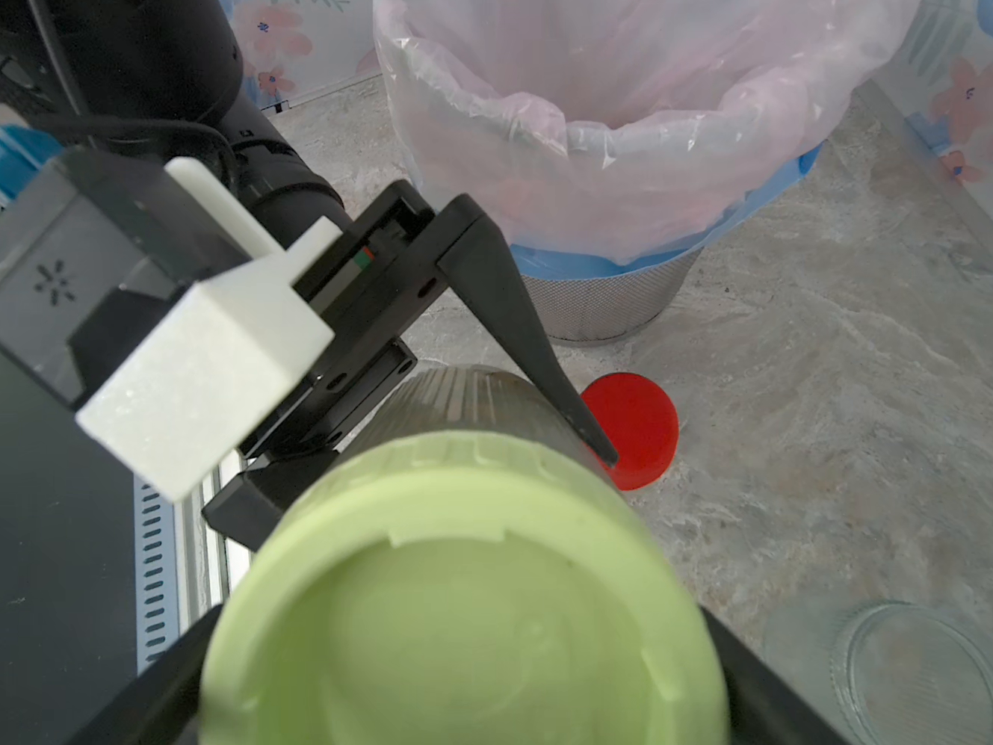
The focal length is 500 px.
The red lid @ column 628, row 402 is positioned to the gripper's right.
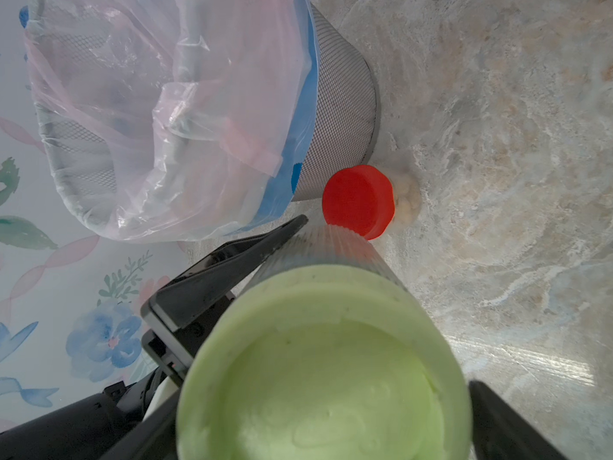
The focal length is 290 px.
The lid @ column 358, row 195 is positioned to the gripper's right.
